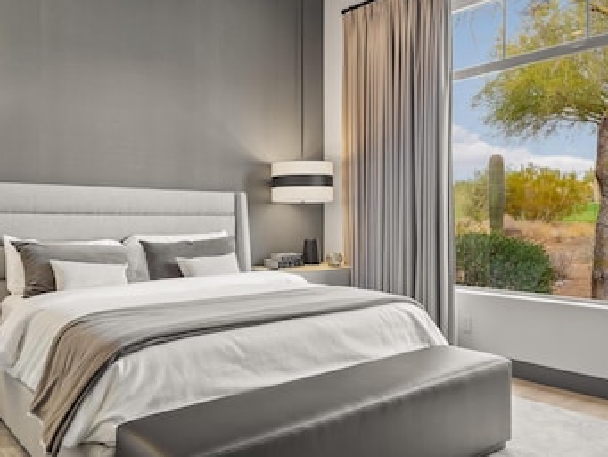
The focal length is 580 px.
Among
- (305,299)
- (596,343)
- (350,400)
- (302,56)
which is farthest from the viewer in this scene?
(302,56)

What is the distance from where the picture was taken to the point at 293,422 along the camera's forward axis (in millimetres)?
1774

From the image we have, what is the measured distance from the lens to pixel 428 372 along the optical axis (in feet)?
7.61

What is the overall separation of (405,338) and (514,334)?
58.6 inches

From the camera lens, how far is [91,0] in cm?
380

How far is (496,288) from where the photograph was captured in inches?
169

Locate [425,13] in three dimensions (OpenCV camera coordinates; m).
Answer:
(0.87, -1.56, 4.24)

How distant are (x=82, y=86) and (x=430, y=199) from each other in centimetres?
252

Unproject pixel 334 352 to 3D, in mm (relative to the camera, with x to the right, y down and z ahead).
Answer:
(120, 512, 2415)

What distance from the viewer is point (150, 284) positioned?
308 centimetres

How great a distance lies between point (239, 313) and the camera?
2.35 meters

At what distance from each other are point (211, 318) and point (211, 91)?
2691 mm

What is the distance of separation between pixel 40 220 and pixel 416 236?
102 inches

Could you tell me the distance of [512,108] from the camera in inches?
167

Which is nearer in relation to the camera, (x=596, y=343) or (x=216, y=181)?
(x=596, y=343)

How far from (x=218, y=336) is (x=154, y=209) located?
80.9 inches

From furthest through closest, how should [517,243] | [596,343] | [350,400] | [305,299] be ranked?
[517,243] → [596,343] → [305,299] → [350,400]

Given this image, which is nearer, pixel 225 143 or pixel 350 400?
pixel 350 400

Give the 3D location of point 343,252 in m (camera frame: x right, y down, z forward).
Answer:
(0.33, 0.21, 5.02)

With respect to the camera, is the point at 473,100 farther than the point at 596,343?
Yes

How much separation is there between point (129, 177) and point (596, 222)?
10.3ft

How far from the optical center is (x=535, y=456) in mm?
2577

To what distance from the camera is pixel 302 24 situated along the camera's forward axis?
512 cm
